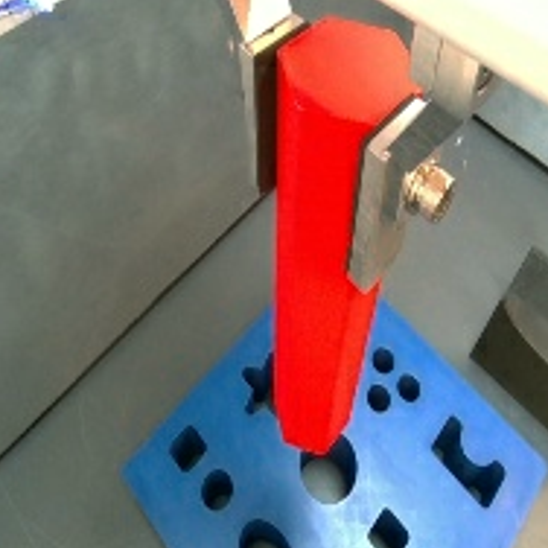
The distance between the lens and the blue block near [249, 526] is 12.5 inches.
The distance between the lens and the surface at [496, 231] is 19.4 inches.
The distance between the lens and the surface at [269, 62] is 5.4 inches.
The distance between the lens and the tall red hexagonal prism near [322, 278] is 6.2 inches.
The distance between the lens and the surface at [65, 30] is 15.4 inches.
The distance between the lens and the surface at [537, 467] is 12.8 inches.
